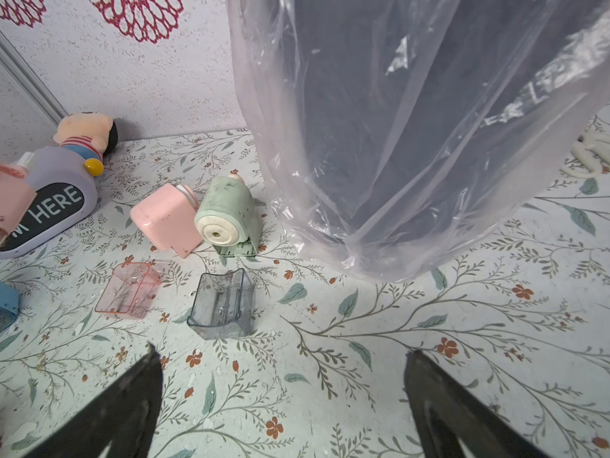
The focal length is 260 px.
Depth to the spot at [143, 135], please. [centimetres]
65.5
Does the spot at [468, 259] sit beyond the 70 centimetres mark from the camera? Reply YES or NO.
NO
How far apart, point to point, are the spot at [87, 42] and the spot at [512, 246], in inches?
32.0
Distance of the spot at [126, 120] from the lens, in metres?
0.629
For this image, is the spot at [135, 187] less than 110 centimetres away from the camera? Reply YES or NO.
YES
